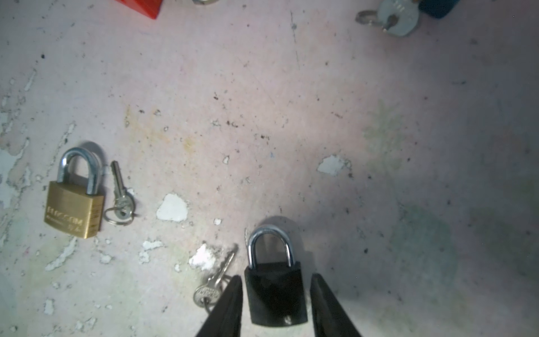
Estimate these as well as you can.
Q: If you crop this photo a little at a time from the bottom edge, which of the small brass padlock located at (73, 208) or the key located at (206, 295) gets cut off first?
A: The key.
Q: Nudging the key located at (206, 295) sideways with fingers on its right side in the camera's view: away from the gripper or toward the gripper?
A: Away from the gripper.
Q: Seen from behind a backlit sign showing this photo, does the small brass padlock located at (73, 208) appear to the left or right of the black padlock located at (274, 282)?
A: Right.
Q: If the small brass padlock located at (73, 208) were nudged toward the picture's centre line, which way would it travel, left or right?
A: Right.
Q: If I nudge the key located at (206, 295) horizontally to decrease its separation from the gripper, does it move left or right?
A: Right.
